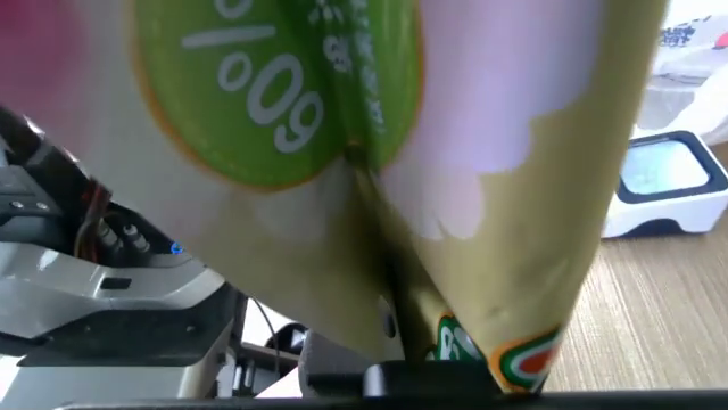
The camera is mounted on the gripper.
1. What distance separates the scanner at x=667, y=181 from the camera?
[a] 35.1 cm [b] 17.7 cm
[a] 35.1 cm
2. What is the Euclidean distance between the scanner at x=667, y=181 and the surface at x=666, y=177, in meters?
0.005 m
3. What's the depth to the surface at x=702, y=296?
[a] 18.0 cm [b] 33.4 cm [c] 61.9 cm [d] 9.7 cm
[b] 33.4 cm
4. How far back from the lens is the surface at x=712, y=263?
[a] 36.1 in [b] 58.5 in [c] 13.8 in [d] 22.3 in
[c] 13.8 in
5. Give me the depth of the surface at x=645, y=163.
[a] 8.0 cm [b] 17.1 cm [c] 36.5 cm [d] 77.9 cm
[c] 36.5 cm
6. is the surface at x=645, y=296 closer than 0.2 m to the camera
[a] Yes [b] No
[b] No
